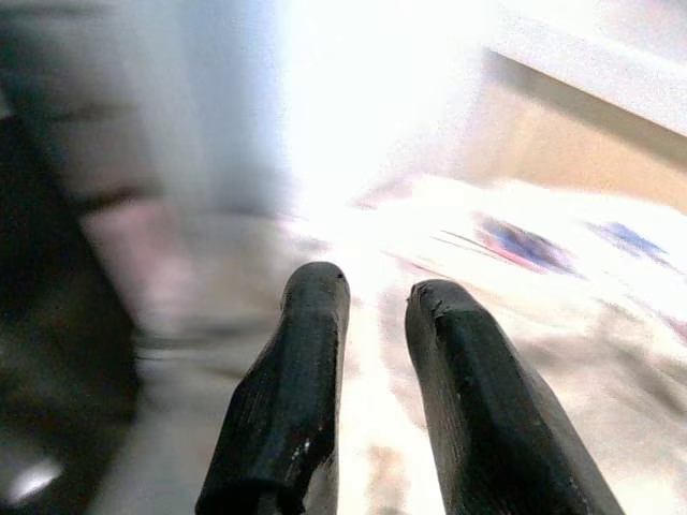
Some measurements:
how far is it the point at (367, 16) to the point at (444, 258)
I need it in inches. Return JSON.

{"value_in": 5.7}

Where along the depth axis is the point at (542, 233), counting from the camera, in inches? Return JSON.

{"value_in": 11.3}

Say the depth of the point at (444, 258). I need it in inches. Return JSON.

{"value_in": 10.9}

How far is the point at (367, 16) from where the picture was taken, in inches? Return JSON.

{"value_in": 8.9}

